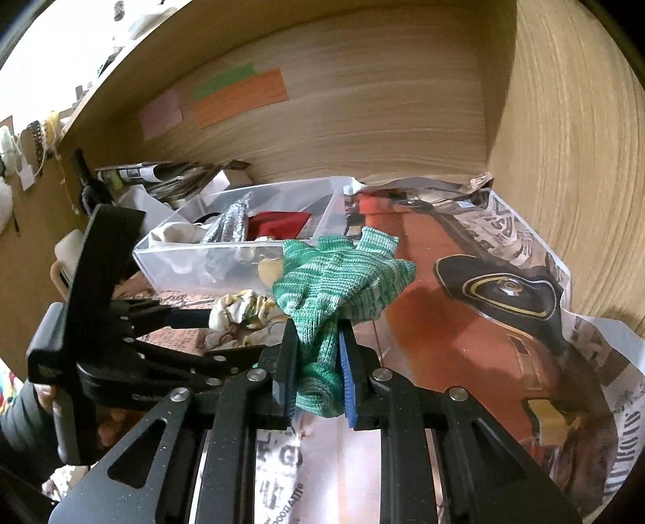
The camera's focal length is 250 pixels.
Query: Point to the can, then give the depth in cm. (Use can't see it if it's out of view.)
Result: can't see it
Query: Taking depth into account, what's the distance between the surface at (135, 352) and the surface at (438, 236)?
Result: 31.9 centimeters.
